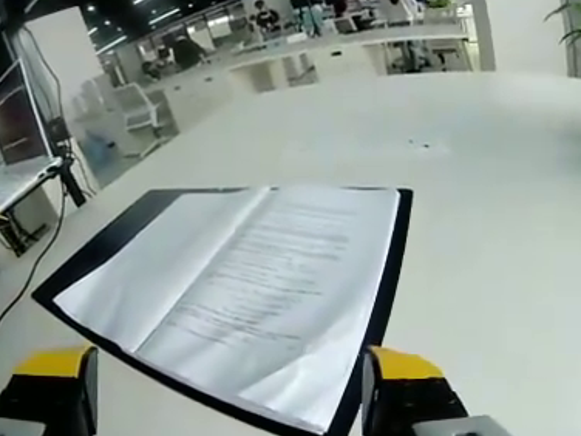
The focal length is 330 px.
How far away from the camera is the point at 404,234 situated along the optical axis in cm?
33.7

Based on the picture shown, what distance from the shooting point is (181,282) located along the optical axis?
0.337 m

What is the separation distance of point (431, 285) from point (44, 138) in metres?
0.701

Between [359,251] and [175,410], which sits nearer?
[175,410]

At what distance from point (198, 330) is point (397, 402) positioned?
21.4 centimetres

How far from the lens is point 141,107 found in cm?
299.5

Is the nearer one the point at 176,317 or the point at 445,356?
the point at 445,356

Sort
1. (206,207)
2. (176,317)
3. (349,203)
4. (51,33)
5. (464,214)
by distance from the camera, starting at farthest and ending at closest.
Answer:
(51,33) > (206,207) > (349,203) > (464,214) > (176,317)

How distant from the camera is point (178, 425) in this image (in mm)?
201

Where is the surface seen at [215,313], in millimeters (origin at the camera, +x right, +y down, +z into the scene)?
(-67, 88, 286)

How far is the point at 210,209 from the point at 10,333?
14.15 inches

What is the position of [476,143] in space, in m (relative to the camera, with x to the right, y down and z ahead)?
(0.315, -0.118, 0.470)

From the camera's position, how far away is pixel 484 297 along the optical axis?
0.800ft

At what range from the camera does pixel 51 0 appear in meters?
2.932

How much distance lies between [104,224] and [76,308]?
0.764ft

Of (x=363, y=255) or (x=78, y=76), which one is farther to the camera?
(x=78, y=76)

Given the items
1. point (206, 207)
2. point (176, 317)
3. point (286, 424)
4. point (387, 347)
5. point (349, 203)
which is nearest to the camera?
point (286, 424)

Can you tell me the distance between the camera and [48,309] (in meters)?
0.343

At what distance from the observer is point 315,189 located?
441 millimetres

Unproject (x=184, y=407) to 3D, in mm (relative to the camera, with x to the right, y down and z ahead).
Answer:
(-76, 150, 216)

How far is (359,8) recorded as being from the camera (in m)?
3.949

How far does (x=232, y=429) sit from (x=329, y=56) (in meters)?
2.459

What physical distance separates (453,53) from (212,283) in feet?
13.721
